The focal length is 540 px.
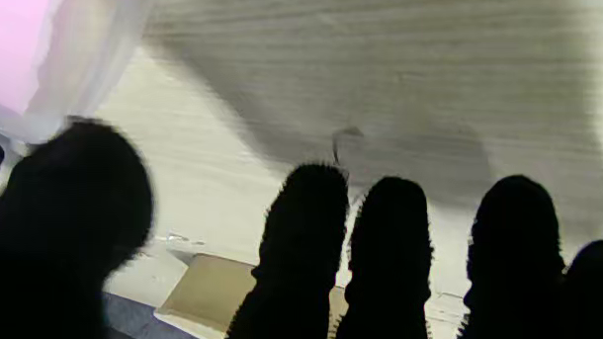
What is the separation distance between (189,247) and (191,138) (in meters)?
0.132

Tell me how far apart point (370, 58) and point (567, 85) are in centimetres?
3.6

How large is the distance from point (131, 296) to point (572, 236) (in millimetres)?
497

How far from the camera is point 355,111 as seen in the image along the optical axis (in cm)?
12.5

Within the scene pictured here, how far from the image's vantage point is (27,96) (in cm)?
18.8

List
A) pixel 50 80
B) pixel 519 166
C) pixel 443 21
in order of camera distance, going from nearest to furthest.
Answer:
pixel 443 21, pixel 519 166, pixel 50 80

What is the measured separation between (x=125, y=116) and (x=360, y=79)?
90 millimetres

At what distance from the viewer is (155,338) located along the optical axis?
2.458 ft

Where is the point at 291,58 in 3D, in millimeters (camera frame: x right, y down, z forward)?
(-2, -23, 118)

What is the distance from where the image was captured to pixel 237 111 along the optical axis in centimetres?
14.5

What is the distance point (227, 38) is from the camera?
12.0cm

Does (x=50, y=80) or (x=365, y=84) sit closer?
(x=365, y=84)

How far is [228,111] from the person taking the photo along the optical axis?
0.147 m

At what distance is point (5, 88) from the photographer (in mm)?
190

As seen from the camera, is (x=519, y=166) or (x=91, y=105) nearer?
(x=519, y=166)

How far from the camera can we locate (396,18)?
97mm

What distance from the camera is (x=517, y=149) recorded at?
0.116 metres

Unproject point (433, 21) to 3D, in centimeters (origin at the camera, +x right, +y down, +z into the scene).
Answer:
(2.3, -2.5, 9.4)

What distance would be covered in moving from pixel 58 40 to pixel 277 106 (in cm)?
6.3

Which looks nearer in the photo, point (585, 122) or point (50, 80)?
point (585, 122)

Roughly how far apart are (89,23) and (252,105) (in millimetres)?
44

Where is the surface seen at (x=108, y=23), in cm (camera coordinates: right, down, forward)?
(-4.6, -3.5, 13.2)

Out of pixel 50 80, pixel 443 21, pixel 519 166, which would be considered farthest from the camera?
pixel 50 80
